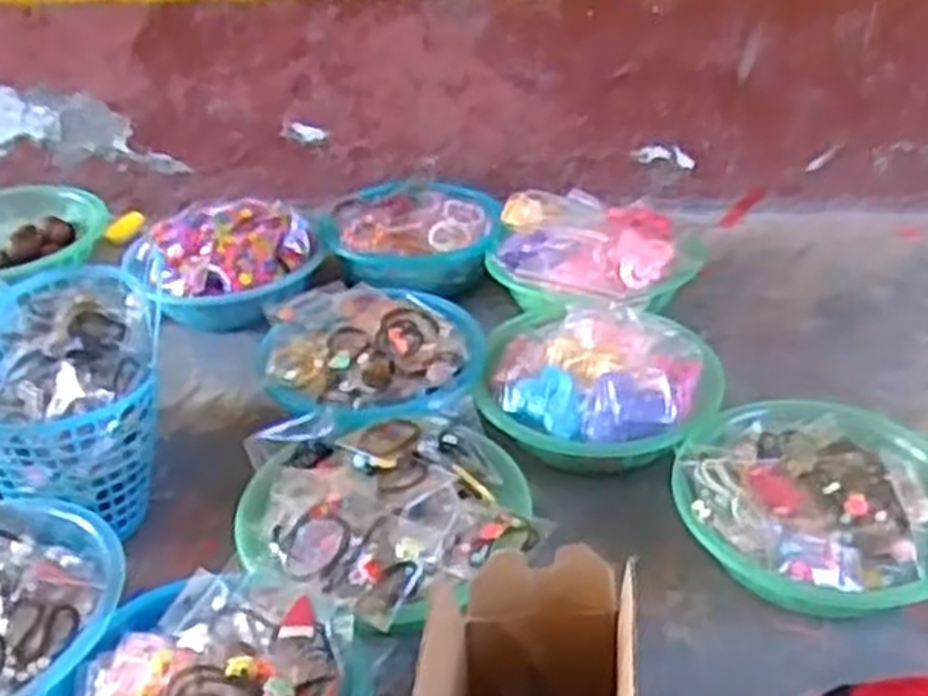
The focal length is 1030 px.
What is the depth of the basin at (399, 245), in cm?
125.7
